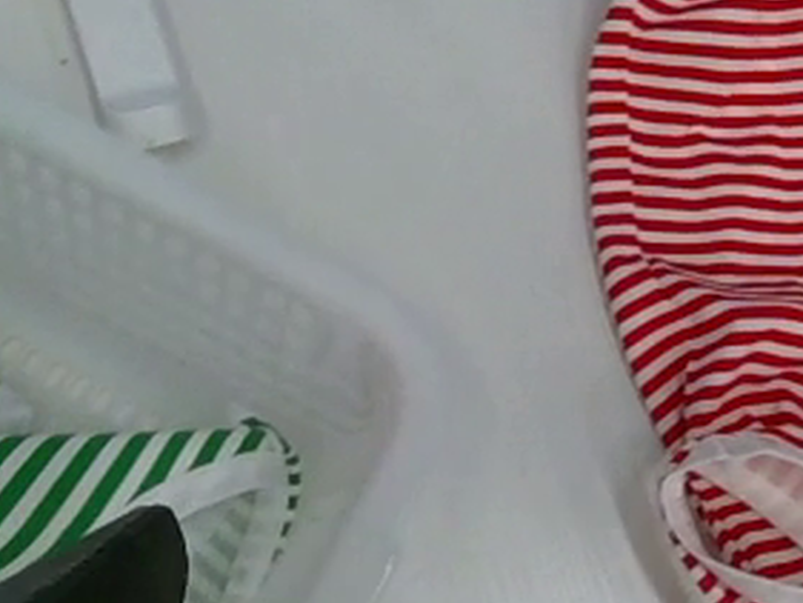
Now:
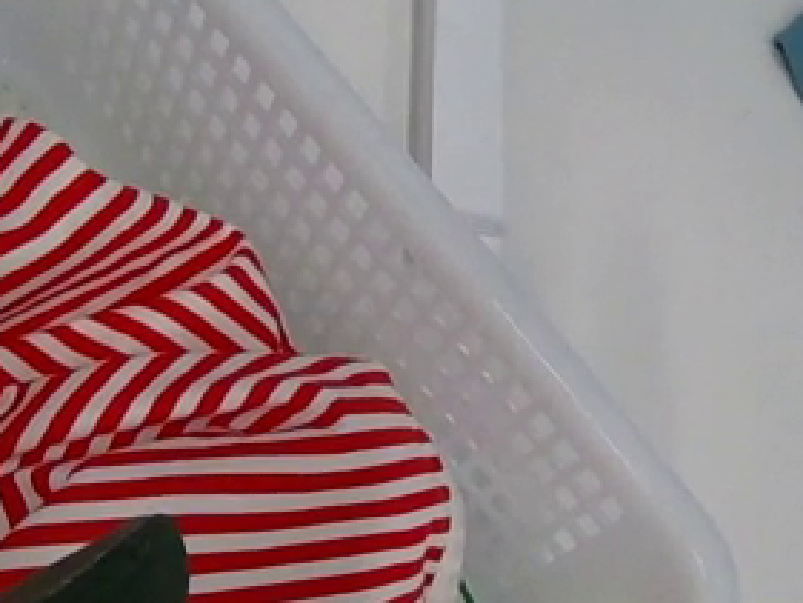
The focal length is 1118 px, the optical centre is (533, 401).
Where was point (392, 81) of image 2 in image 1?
out of view
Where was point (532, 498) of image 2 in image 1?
[245, 333]
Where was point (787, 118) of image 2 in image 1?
out of view
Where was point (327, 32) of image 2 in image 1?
out of view
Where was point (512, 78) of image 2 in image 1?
out of view
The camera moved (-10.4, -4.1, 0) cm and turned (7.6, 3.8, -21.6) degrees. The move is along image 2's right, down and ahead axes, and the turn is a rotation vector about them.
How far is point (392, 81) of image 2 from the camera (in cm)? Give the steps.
Same point in image 1: out of view, so can't triangulate
Depth: about 43.9 cm
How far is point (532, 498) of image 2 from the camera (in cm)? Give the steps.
Same point in image 1: (245, 333)
Lens distortion: small
Without the rotation = (245, 333) rotated by (-7.6, -3.8, 21.6) degrees = (186, 361)
Parallax in x = 186 - 532 = -346 px
Pixels from centre = 186 - 533 = -347 px
Depth = (focal length * move right - pixels from centre * move ahead) / parallax = (1118 * (-10.4) - (-347) * 0) / (-346) = (-11627.2 - 0) / (-346) = -11627.2 / (-346) = 33.6 cm
